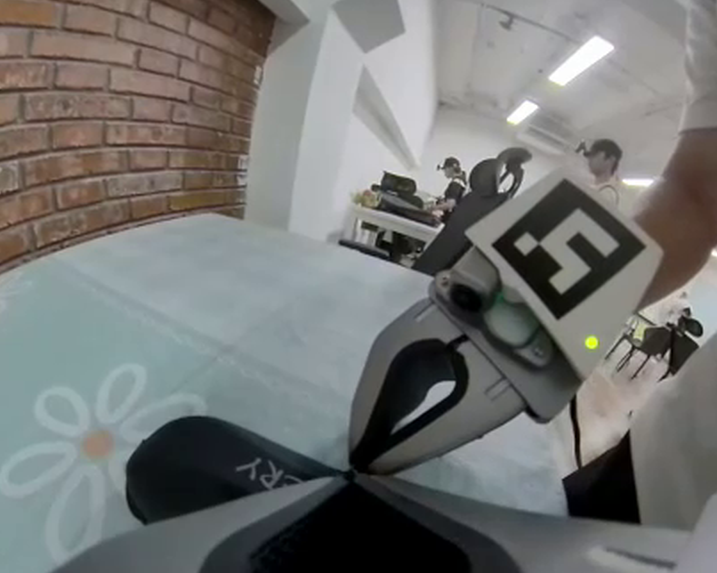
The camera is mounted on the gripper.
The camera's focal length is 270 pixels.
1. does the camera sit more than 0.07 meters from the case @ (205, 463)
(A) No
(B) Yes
(B) Yes
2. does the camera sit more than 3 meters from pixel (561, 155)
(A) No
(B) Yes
(B) Yes
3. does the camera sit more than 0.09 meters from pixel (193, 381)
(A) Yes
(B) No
(A) Yes
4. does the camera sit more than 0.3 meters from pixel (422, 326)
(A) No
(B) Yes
(A) No
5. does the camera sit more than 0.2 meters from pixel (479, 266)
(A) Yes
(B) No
(B) No
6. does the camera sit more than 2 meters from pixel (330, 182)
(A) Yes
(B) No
(B) No
